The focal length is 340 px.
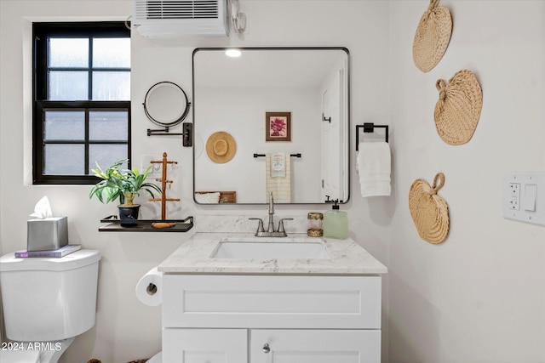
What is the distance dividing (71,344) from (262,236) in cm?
124

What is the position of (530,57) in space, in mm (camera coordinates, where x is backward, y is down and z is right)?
(-857, -310, 644)

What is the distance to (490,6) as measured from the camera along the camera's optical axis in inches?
39.8

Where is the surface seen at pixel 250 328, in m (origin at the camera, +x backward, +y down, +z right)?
(-1.25, 0.54, -0.08)

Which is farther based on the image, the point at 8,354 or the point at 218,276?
the point at 8,354

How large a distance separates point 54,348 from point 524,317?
197cm

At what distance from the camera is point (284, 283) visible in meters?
1.26

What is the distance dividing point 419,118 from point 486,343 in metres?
0.89

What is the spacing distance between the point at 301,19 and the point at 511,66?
3.93 feet

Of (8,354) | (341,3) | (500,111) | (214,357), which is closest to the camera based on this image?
(500,111)

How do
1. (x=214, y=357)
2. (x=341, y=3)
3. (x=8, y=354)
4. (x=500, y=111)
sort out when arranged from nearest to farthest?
(x=500, y=111) < (x=214, y=357) < (x=8, y=354) < (x=341, y=3)

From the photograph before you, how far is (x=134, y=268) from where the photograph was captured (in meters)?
1.90

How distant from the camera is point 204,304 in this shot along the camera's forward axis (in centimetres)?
126

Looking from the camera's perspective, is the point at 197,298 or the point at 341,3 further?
the point at 341,3

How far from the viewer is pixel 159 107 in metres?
1.87

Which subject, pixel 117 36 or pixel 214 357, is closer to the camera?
pixel 214 357

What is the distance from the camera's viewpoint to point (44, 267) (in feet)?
5.46

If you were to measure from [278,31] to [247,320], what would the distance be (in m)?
1.46

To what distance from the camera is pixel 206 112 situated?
1861 mm

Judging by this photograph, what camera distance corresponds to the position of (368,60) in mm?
1859

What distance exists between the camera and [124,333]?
1.90 m

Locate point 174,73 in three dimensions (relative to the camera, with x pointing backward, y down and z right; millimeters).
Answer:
(-1886, -593, -534)

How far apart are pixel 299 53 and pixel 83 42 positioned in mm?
1276
